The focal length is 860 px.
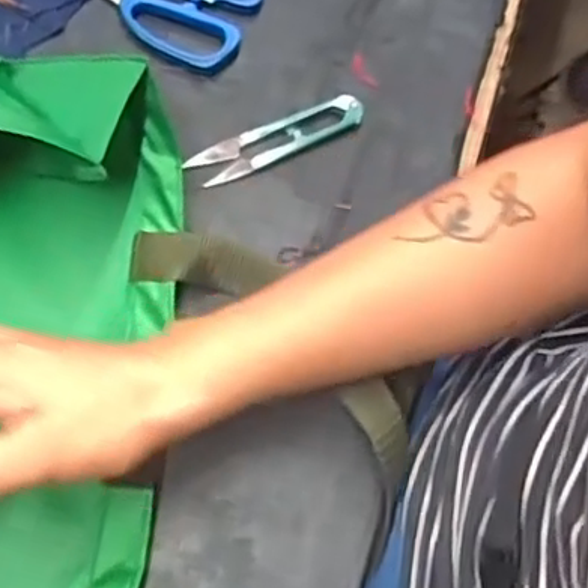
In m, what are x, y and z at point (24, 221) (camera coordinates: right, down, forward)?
(-0.142, -0.038, 0.445)

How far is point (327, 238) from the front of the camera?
1.514ft

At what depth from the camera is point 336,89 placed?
0.485 meters

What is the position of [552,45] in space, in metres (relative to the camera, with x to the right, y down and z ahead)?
(0.446, -0.429, 1.490)

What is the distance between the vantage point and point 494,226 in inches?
14.37

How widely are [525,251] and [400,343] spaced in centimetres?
6.4

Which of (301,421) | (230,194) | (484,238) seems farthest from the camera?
(230,194)

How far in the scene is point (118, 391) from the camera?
0.332m

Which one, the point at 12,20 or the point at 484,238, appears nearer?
the point at 484,238

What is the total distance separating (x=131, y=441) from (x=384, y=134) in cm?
24.2

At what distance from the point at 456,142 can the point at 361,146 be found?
5.4 centimetres

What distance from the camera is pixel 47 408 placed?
1.024 ft

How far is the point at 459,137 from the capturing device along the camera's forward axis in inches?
19.38

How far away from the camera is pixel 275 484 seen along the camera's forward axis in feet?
1.347

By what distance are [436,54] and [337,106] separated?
0.244 ft

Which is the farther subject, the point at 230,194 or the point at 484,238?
the point at 230,194

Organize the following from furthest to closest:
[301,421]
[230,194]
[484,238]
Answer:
[230,194]
[301,421]
[484,238]

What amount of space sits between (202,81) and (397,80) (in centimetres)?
11.3

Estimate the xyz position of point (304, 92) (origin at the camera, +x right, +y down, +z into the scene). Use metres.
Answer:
(0.007, -0.116, 0.488)

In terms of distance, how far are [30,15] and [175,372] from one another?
0.260 meters

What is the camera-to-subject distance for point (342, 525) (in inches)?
16.15

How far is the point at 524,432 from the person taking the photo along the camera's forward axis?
15.15 inches
